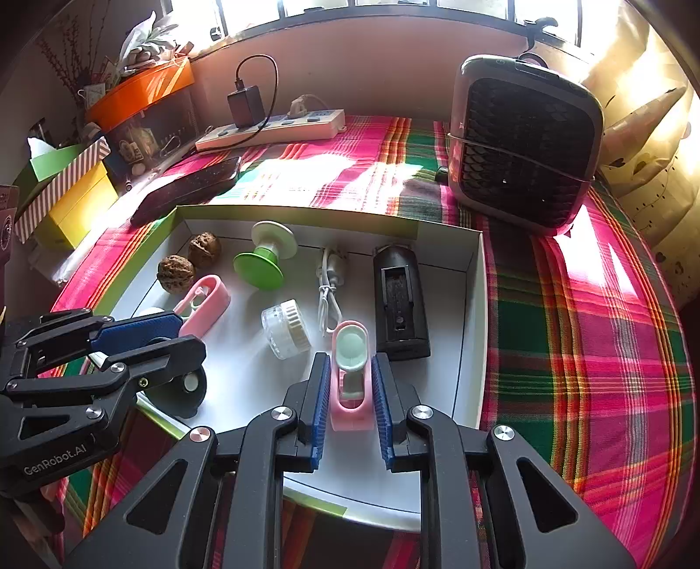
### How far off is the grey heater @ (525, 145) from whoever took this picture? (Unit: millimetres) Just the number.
131

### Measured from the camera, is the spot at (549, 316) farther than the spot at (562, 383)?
yes

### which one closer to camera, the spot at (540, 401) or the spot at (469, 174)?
spot at (540, 401)

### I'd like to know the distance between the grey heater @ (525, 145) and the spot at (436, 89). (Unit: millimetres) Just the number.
334

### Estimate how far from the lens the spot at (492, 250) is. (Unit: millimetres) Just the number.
176

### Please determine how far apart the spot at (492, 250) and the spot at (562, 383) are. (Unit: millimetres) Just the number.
107

